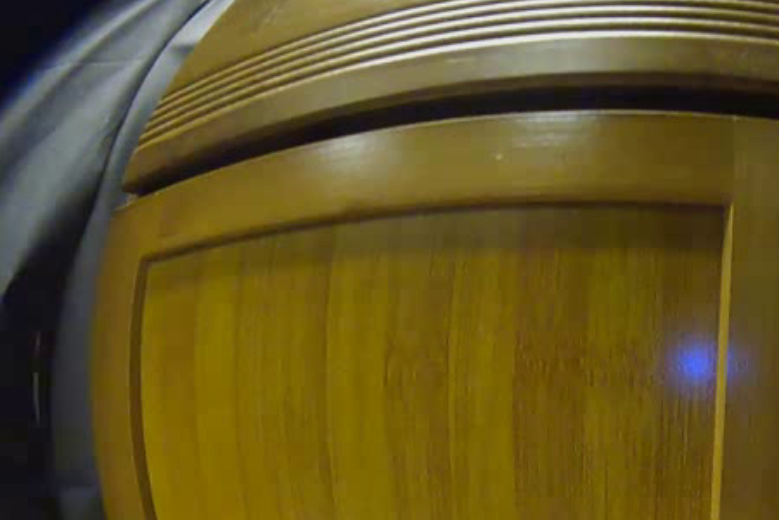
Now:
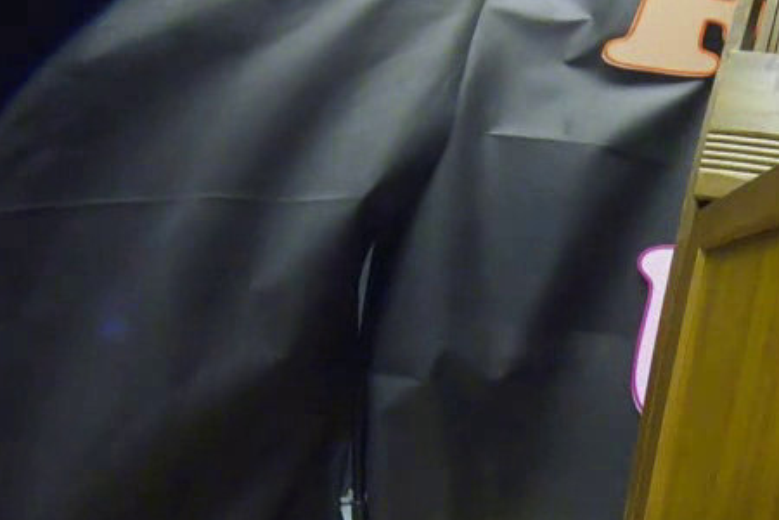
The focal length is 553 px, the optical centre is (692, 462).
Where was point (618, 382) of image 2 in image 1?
hidden
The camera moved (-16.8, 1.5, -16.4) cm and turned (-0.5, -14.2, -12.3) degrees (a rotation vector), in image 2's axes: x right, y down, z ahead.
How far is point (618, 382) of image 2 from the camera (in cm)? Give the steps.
In image 1: hidden, so can't triangulate
Depth ≈ 71.6 cm
